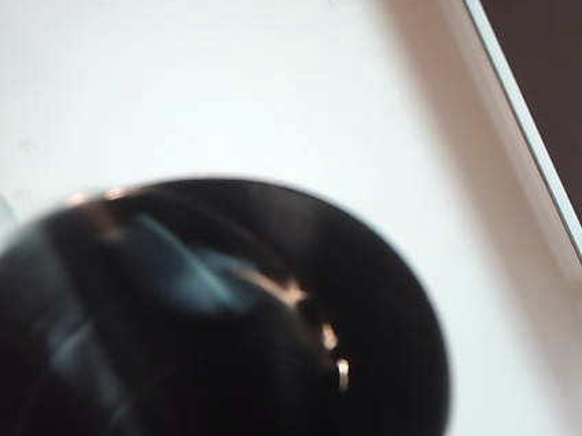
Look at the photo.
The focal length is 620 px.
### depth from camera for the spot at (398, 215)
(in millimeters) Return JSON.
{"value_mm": 477}

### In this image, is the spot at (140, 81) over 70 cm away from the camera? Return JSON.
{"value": false}

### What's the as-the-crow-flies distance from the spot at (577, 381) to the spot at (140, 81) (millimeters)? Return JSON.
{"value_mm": 427}

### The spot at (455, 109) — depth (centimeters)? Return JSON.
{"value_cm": 54.1}

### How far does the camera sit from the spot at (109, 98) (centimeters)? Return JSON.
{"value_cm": 38.6}

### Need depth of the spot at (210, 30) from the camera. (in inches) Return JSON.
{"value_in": 17.2}

